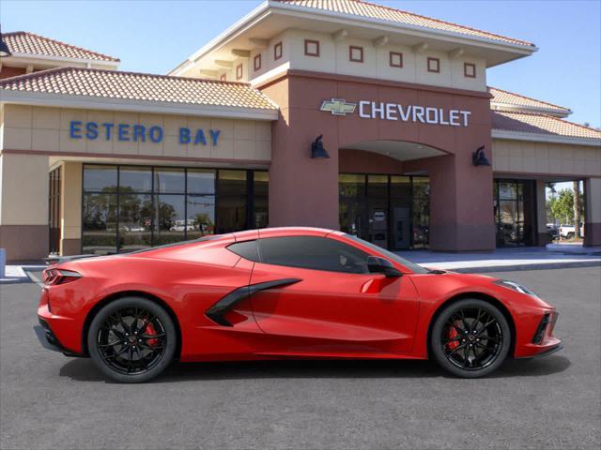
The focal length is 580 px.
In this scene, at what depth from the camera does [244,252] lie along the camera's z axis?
16.8 feet

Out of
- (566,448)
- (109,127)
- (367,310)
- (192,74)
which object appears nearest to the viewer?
(566,448)

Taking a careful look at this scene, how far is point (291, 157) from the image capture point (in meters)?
20.6

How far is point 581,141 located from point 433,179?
8.37 m

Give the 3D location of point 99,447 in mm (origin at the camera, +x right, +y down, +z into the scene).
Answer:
(-1204, 1333, 3438)

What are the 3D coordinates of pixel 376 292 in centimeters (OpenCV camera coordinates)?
(65, 58, 495)

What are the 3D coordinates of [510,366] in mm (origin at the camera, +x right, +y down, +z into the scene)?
(1979, 1332, 5422)

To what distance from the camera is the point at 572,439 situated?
11.7 feet

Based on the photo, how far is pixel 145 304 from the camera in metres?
4.79

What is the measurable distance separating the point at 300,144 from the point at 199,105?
12.5 feet

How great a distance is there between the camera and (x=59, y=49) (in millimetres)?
28078

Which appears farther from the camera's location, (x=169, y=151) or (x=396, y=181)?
(x=396, y=181)

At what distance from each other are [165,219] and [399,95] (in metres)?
10.4

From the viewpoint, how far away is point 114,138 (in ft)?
63.5

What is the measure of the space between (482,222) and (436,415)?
21.6m

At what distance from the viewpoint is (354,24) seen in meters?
20.6

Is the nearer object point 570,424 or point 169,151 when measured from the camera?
point 570,424

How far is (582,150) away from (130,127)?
21.5 metres

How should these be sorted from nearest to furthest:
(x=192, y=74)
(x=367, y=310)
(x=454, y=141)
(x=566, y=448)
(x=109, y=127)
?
(x=566, y=448) → (x=367, y=310) → (x=109, y=127) → (x=454, y=141) → (x=192, y=74)

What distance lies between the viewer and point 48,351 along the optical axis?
618 cm

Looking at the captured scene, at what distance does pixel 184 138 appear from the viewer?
2028 centimetres

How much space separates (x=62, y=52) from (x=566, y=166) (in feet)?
81.8

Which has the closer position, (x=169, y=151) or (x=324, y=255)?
(x=324, y=255)
